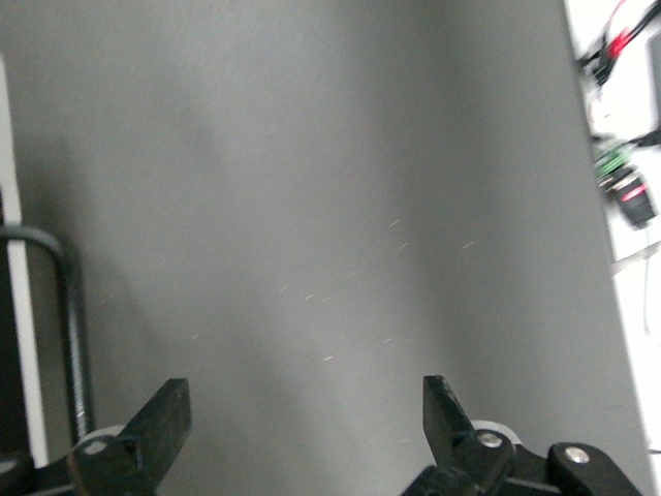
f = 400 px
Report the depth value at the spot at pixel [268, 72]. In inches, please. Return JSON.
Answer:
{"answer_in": 12.2}
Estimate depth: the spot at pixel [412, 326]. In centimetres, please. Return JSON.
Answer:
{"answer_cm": 37.7}
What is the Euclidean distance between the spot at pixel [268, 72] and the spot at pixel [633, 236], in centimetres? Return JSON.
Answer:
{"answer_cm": 41.6}
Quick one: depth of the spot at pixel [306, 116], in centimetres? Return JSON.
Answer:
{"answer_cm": 32.2}
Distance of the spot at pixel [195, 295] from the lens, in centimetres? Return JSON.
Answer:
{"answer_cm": 32.8}
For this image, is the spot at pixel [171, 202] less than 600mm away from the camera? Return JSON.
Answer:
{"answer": true}
